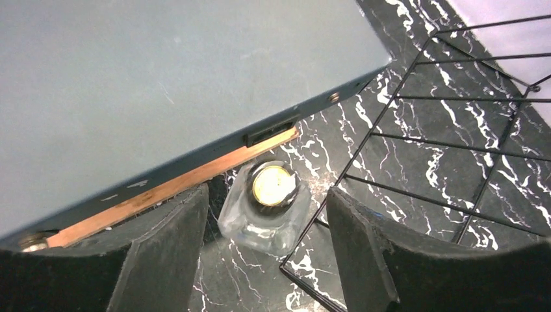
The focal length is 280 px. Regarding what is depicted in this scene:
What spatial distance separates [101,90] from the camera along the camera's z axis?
0.421 ft

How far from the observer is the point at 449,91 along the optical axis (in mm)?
493

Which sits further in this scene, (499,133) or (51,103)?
(499,133)

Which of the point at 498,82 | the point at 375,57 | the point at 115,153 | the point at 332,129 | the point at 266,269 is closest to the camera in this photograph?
the point at 115,153

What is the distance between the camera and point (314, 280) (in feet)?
1.287

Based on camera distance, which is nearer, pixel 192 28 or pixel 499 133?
pixel 192 28

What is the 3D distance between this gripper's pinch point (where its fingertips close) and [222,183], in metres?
0.285

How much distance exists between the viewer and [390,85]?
490 millimetres

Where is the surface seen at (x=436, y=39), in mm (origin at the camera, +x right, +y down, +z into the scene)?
(313, -224, 525)

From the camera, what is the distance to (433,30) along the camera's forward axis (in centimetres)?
53.1

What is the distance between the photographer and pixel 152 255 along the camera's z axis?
0.257 ft

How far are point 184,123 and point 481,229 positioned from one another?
484 millimetres

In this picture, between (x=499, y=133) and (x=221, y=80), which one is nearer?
(x=221, y=80)

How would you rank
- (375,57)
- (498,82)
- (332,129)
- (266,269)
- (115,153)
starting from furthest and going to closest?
(498,82) → (332,129) → (266,269) → (375,57) → (115,153)

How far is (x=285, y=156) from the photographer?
442 millimetres

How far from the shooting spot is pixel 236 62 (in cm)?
13.8

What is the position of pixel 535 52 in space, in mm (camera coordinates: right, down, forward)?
(464, -185, 486)

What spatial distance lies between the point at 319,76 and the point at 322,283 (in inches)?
13.19

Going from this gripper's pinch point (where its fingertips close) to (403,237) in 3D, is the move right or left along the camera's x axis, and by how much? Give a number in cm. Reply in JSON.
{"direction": "right", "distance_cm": 4.0}

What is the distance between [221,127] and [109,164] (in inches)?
2.01

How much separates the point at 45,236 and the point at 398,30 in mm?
596

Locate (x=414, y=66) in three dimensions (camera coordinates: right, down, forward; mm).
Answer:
(260, -166, 503)

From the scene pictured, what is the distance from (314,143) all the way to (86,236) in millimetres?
359

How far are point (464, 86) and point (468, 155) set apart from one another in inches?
5.17

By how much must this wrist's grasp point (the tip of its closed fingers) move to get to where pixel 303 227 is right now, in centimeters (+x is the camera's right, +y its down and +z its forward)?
(5.1, 8.3, 26.6)

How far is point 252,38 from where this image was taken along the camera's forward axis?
14.2 cm

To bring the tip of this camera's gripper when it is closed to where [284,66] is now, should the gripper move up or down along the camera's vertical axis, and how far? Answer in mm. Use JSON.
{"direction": "up", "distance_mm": 64}
